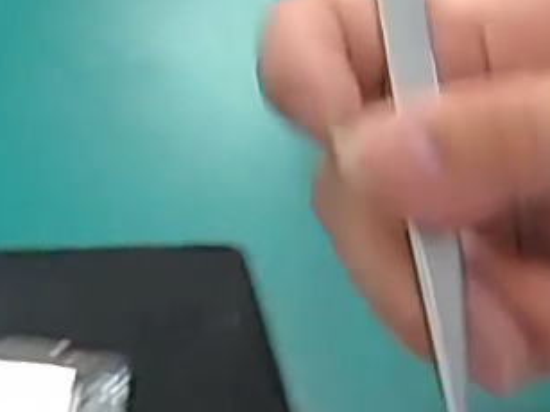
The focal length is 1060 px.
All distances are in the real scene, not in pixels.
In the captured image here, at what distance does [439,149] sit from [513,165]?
0.044 ft

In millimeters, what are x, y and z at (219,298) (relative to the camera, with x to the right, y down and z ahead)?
(-14, 24, 279)

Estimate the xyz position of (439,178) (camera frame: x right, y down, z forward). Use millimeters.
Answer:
(28, -5, 180)

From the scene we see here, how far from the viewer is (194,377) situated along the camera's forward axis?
0.252 m

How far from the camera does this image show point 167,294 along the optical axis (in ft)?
0.905

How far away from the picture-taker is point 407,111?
184mm

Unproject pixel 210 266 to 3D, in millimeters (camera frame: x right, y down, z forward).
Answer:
(-17, 16, 288)

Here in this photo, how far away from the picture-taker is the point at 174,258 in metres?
0.288

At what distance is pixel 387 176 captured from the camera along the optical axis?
0.180 meters

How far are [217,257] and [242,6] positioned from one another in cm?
21.8

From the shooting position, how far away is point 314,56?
0.191 meters

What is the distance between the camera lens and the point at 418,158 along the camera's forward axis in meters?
0.180

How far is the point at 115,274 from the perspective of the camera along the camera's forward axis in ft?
0.920

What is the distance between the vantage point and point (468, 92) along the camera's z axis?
18.6cm
